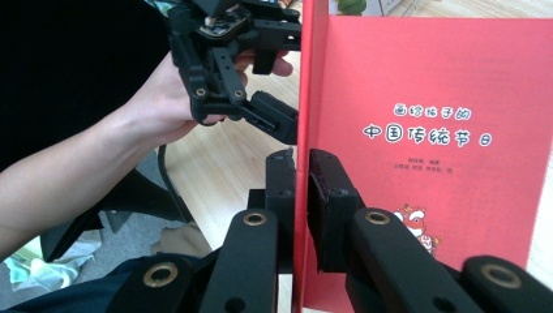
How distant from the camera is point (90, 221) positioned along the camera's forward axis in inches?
18.42

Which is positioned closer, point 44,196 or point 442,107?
point 442,107

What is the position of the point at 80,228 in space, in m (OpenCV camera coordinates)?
(-0.326, 0.121, 0.469)

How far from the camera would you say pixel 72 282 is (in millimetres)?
1632

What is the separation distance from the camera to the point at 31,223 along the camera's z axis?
1.045ft

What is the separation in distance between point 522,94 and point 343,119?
91 mm

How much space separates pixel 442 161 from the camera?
0.164m

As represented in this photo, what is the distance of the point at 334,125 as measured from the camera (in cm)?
16.5

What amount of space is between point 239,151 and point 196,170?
0.270ft

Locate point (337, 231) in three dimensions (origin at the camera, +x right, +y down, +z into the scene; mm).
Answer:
(16, 20, 76)

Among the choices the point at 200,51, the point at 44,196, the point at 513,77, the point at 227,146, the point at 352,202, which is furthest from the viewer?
the point at 227,146

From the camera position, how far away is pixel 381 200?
173 millimetres

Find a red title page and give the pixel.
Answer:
[423, 131]

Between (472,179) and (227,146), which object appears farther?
(227,146)

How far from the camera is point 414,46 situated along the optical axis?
0.514ft

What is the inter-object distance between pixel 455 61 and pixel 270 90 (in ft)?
0.887

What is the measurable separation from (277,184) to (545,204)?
27.8 cm

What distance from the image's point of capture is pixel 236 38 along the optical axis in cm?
21.0
